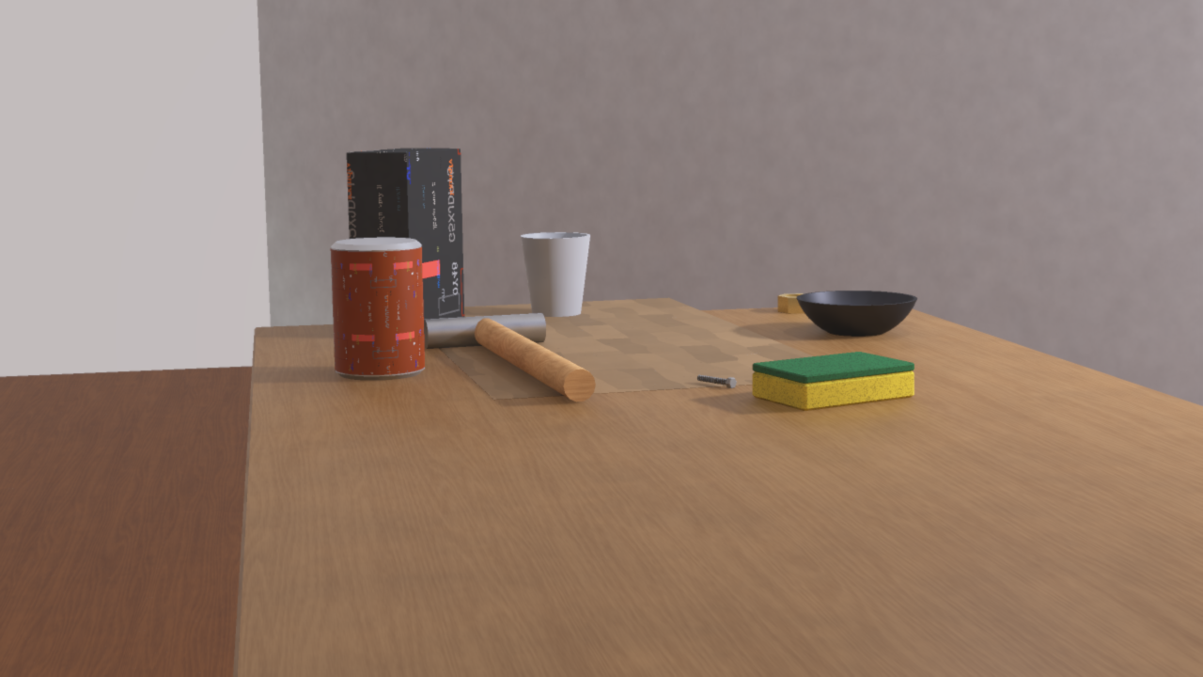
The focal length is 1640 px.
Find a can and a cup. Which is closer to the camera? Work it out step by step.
Can: pixel (378, 308), depth ~ 131.9 cm
Cup: pixel (555, 271), depth ~ 167.8 cm
Compare the depths: 131.9 < 167.8
Closer to the camera: can
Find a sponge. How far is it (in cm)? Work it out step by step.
Position in the image: (833, 380)
Endpoints: (753, 389), (912, 372)
Apparent size = sqrt((912 - 753)**2 + (389 - 372)**2) = 160 px
Physical size ~ 11.9 cm
Depth = focal length * physical size / apparent size = 1640 * 11.9 / 160 = 122.0 cm
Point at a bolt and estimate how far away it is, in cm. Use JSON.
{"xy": [720, 381], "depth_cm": 128.4}
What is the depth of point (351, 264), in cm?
131.7
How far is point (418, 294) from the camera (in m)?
1.342
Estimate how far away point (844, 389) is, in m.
1.199
